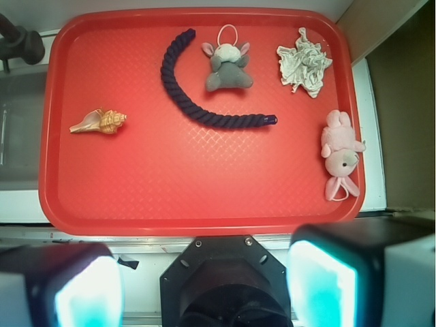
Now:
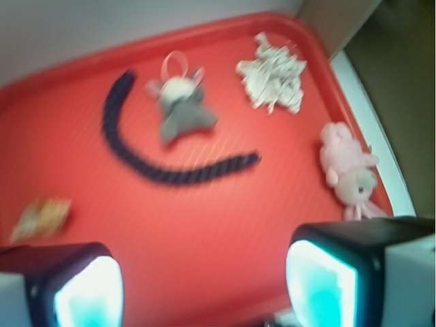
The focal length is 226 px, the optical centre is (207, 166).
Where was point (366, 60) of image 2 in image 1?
[380, 72]
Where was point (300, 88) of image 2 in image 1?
[322, 80]
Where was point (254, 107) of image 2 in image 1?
[283, 83]
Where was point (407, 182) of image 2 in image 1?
[386, 178]
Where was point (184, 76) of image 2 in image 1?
[234, 46]
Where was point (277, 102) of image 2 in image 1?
[301, 85]
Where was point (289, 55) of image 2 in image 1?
[320, 51]
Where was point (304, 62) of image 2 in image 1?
[331, 60]
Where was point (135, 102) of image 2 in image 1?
[190, 55]
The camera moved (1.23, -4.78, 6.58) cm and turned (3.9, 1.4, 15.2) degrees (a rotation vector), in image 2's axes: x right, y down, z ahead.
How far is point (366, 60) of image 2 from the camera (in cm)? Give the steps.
Same point in image 1: (380, 72)
Lens distortion: too large to triangulate
Depth ≈ 24.3 cm
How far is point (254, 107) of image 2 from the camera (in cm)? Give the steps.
Same point in image 1: (283, 83)
Lens distortion: small
Corrected for the turn = (283, 83) rotated by (-3.9, -1.4, -15.2) degrees = (254, 85)
Parallax in y = 85 - 107 = -22 px
Pixels from centre = 85 - 166 = -81 px
Depth = (focal length * move down - pixels from centre * move ahead) / parallax = (226 * (-4.78) - (-81) * 6.58) / (-22) = (-1080.28 - (-532.98)) / (-22) = -547.3 / (-22) = 24.9 cm
